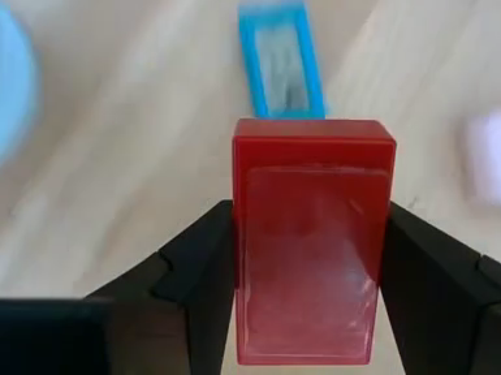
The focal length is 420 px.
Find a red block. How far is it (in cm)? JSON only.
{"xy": [314, 166], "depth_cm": 8.4}
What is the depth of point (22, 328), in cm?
3.5
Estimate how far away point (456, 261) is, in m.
0.071
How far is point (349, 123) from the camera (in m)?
0.096
